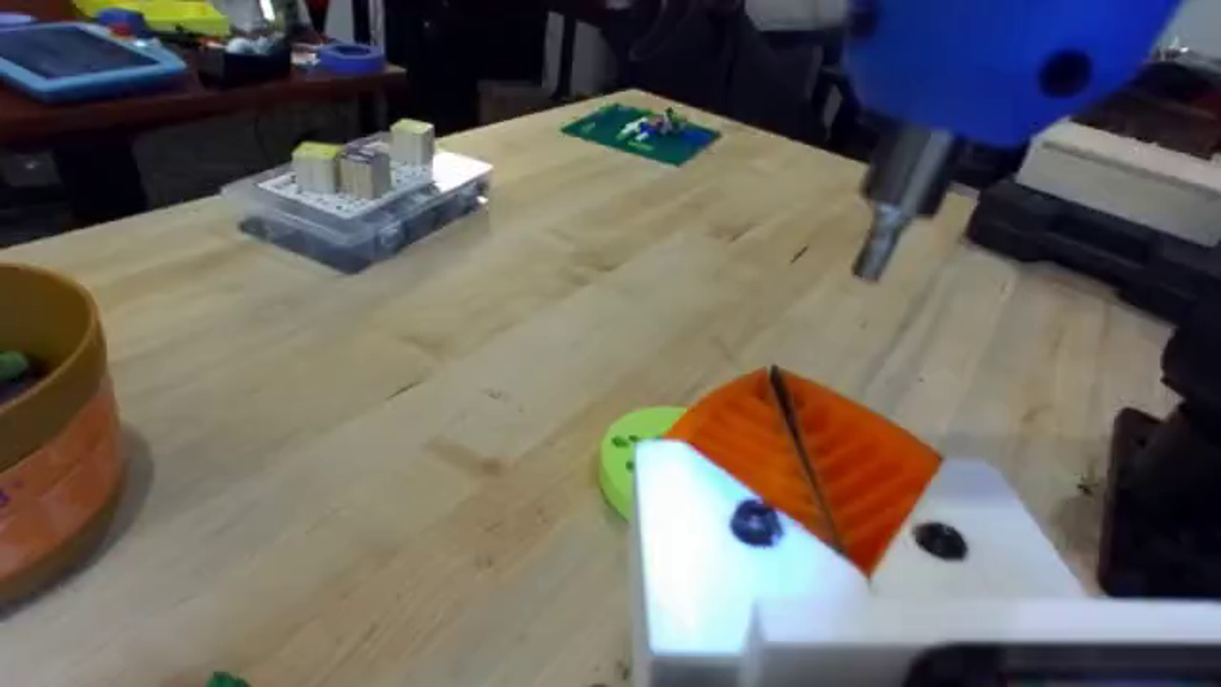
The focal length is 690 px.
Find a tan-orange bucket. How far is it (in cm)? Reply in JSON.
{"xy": [46, 468], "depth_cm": 27.6}
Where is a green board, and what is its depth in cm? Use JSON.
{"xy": [640, 130], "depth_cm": 96.2}
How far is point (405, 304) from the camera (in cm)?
52.4
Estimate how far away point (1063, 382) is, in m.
0.551
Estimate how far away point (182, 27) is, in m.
1.348
